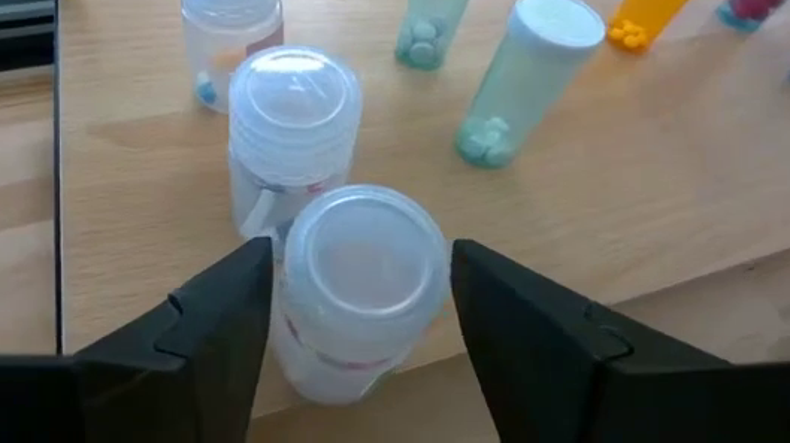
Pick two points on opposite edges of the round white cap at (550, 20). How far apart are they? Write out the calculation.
Real size ≈ 2.6 cm
Edge pixels: (515, 3), (598, 45)
Apparent size = √((598 − 515)² + (45 − 3)²) = 93 px
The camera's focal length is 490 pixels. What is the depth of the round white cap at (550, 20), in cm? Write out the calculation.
Depth = focal length × real size / apparent size = 490 × 2.6 / 93 = 13.7 cm
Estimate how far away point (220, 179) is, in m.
0.17
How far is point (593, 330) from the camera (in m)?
0.07
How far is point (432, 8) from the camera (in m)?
0.19
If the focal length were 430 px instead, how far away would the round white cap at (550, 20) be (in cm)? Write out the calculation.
Depth = focal length × real size / apparent size = 430 × 2.6 / 93 = 12.0 cm
